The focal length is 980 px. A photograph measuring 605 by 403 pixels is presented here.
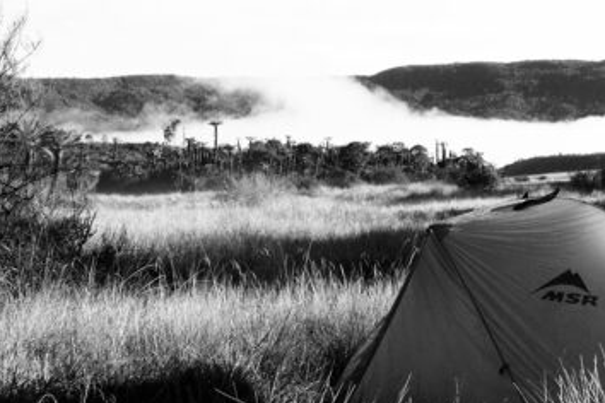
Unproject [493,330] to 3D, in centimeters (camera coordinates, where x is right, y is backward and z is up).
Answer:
(142, -729, -96)

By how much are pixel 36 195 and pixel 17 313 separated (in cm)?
449

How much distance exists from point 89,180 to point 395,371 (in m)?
12.5

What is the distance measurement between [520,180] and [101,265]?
3644 centimetres

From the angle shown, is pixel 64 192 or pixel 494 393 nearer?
pixel 494 393

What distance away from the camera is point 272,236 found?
20.1 metres

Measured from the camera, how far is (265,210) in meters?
29.2

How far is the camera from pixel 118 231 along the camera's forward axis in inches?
818

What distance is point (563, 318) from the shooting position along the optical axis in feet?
23.7

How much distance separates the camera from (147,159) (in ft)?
179

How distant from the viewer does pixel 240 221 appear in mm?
24628

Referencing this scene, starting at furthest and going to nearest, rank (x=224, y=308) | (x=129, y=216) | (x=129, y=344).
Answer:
(x=129, y=216) → (x=224, y=308) → (x=129, y=344)

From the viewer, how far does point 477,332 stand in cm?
738

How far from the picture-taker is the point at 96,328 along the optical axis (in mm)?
9205

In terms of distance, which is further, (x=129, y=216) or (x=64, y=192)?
(x=129, y=216)

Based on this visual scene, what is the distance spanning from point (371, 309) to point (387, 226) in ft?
40.0

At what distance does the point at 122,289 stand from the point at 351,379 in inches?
213

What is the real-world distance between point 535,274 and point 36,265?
7228 millimetres

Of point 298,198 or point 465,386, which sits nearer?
point 465,386

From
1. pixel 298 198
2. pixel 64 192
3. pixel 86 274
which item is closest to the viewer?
pixel 86 274

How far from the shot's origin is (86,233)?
1419cm

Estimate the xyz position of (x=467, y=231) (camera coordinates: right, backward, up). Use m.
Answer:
(1.31, -7.74, -0.24)

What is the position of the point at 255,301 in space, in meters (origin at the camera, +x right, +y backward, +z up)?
(-0.49, -10.94, -1.08)
